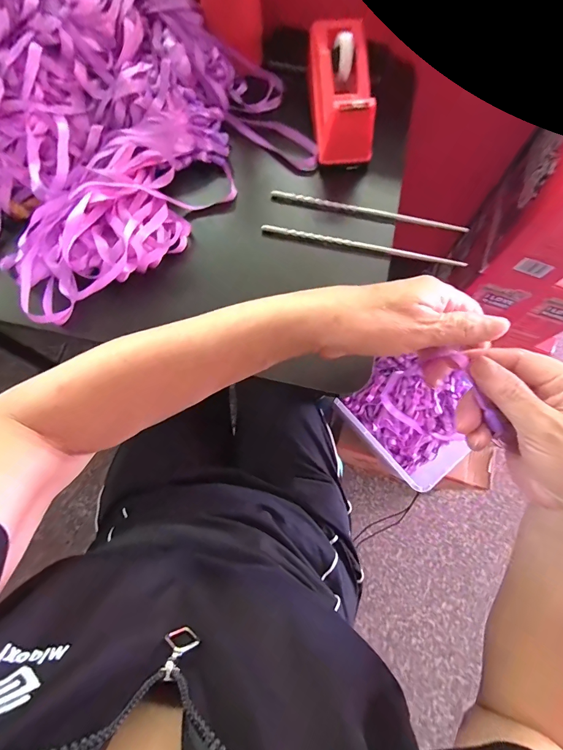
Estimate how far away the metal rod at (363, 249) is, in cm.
37.6
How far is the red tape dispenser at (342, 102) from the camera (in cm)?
38.6
